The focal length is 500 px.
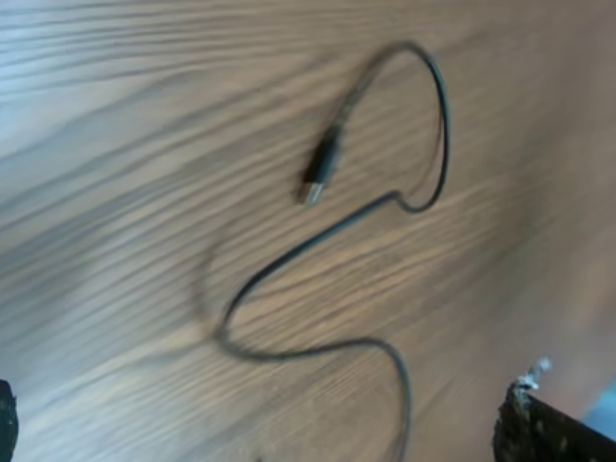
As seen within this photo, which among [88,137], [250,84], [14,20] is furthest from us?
[250,84]

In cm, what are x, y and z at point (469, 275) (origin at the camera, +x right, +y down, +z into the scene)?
(13.8, 3.9, 44.0)

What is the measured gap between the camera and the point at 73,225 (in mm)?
200

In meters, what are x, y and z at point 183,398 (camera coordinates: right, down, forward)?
(-0.066, 0.089, 0.256)

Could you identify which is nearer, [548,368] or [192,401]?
[192,401]

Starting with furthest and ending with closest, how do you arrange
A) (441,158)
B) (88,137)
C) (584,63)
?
(584,63) → (441,158) → (88,137)

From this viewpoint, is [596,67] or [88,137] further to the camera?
[596,67]

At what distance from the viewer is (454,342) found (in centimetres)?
44.6

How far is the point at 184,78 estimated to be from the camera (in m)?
0.223

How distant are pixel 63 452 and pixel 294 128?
198 mm

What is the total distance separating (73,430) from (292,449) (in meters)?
0.155

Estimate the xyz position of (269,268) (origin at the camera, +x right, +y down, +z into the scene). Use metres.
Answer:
(-0.022, 0.021, 0.280)

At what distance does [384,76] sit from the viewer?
31.6cm

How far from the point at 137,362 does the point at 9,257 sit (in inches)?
3.15

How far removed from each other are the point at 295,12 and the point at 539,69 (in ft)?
0.942

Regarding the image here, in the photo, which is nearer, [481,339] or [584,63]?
[481,339]

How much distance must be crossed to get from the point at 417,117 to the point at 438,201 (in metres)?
0.071

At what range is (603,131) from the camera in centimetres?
58.7

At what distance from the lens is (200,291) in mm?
250

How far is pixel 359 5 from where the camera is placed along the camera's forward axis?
290 millimetres

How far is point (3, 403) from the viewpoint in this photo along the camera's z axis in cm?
8.6

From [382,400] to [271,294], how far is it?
15.9cm

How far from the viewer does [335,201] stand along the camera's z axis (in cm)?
30.7
